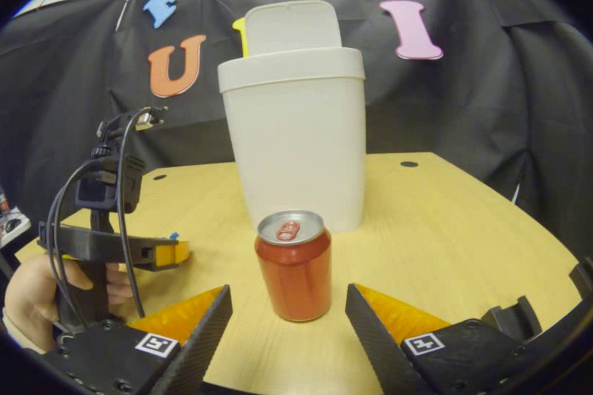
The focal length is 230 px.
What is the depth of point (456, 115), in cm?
61.3
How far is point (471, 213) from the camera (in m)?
0.325
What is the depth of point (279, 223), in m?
0.195
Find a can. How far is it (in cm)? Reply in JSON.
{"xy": [294, 264], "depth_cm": 16.8}
